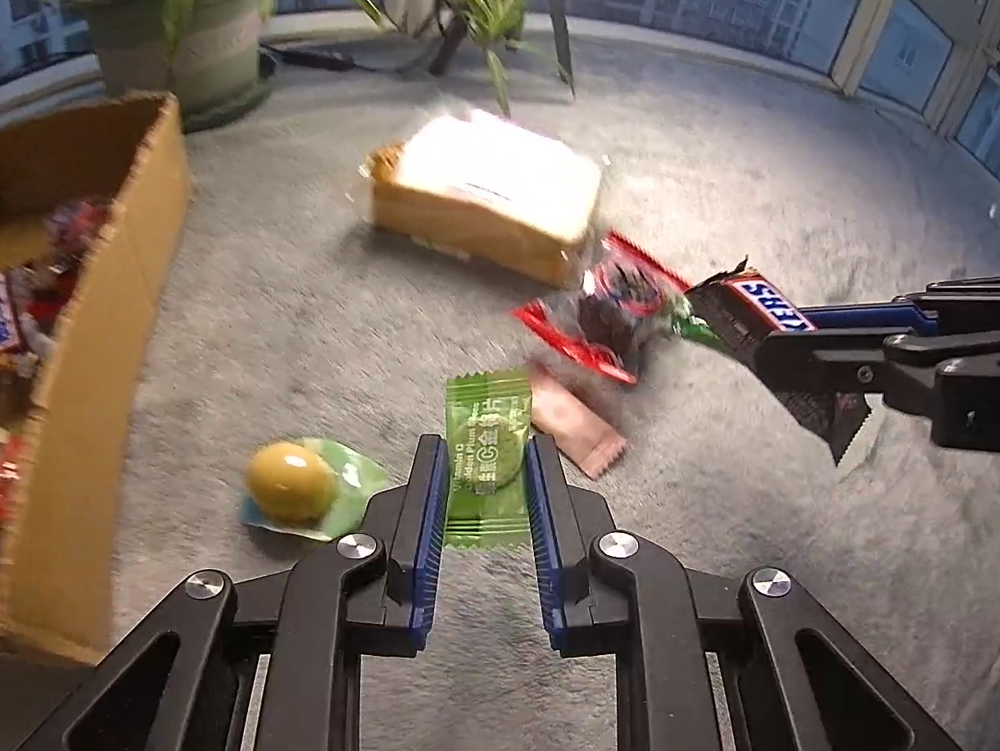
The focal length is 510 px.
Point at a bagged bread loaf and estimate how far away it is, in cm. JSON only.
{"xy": [488, 202], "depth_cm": 23.1}
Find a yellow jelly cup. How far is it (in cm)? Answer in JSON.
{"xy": [291, 480], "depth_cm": 14.4}
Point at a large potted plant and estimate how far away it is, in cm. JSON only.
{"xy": [193, 29], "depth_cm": 24.5}
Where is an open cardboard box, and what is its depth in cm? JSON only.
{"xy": [95, 300], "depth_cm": 12.9}
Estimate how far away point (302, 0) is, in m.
0.43
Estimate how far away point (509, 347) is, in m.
0.22
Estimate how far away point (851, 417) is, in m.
0.13
